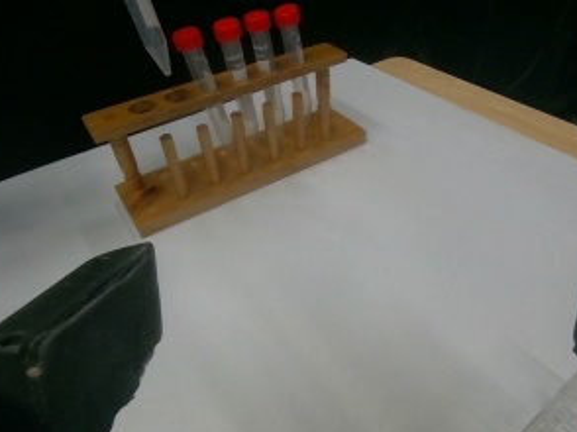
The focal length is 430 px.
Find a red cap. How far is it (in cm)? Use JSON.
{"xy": [187, 34], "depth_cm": 32.4}
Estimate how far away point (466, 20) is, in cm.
137.5
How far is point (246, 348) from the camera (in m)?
0.276
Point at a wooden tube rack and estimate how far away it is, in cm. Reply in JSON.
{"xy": [165, 195], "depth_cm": 37.1}
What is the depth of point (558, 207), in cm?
36.3
